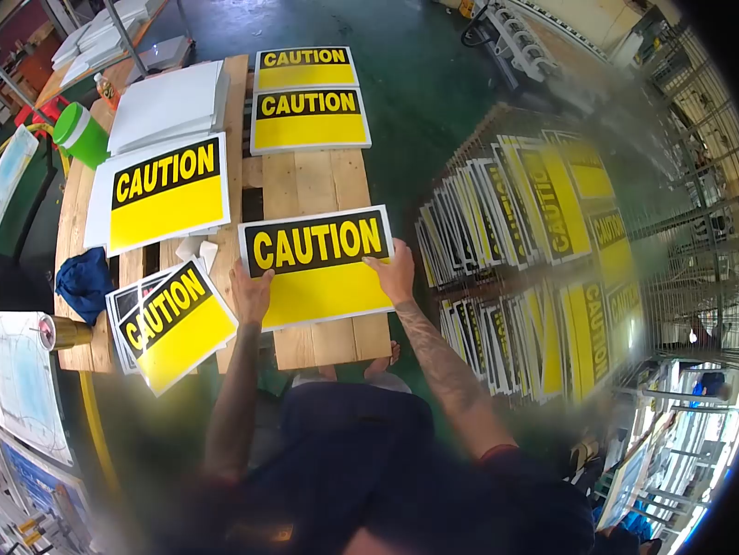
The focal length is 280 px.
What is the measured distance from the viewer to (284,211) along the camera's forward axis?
72.5 centimetres

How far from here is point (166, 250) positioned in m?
0.639

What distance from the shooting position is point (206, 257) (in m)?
0.663

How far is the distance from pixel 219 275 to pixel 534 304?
0.890 meters

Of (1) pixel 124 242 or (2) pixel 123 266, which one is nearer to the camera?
(1) pixel 124 242

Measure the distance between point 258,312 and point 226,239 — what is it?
29.8 centimetres

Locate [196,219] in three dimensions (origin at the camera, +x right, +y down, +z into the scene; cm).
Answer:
(-37.7, -13.0, 52.9)

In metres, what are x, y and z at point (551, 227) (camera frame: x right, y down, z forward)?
(0.490, -0.131, 0.636)

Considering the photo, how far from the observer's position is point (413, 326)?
1.757ft

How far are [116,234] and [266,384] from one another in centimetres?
109.6

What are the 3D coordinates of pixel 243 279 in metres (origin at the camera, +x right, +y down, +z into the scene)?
(-0.252, 0.003, 0.531)

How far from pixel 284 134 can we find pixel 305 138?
2.44 inches

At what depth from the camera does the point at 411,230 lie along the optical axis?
1.830 meters

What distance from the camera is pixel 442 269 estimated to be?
1.294m

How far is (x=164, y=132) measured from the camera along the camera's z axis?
1.754 ft

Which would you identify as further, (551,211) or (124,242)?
(551,211)

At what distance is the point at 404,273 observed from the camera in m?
0.594

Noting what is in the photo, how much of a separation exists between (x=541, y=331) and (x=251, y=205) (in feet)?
2.976

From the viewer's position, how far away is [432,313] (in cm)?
148.3

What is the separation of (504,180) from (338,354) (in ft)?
2.288
